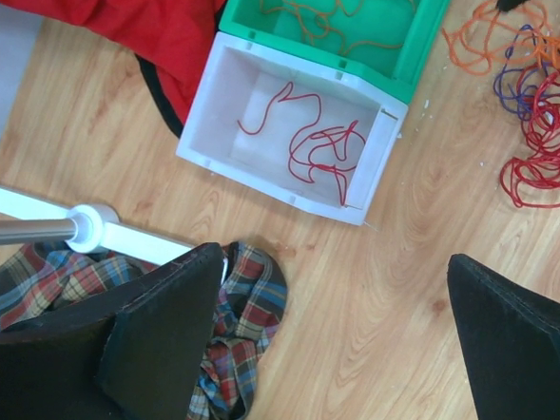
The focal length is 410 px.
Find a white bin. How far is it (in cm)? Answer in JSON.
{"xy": [259, 81], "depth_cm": 44.1}
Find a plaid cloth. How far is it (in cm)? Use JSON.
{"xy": [49, 276], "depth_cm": 46.0}
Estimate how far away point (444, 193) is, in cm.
39.8
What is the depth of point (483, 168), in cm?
38.8
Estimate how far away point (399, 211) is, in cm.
40.8
